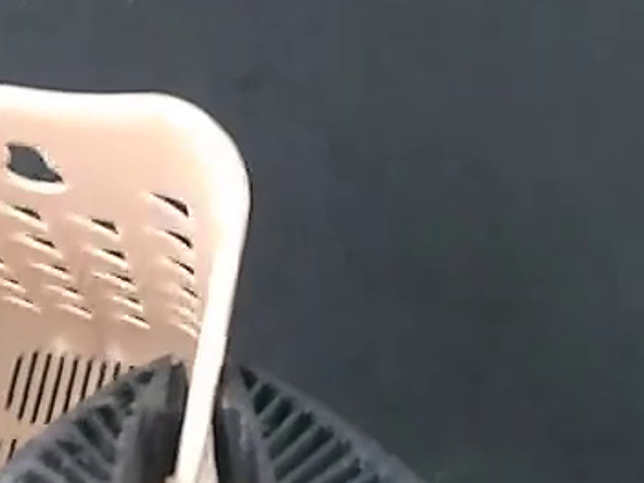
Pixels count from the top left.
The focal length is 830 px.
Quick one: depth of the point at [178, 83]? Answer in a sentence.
Measured from the camera, the point at [178, 83] is 330 mm away.
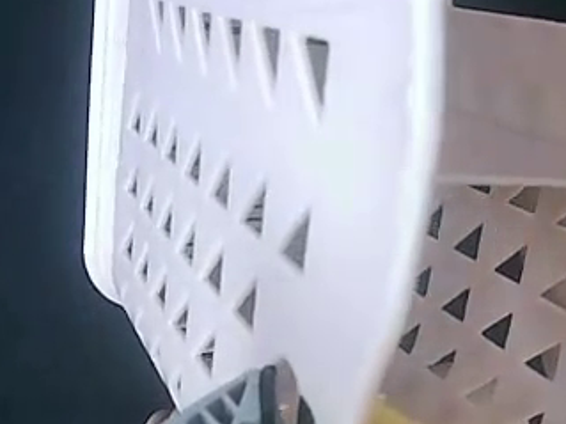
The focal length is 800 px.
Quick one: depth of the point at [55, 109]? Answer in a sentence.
Measured from the camera, the point at [55, 109] is 309 mm away.
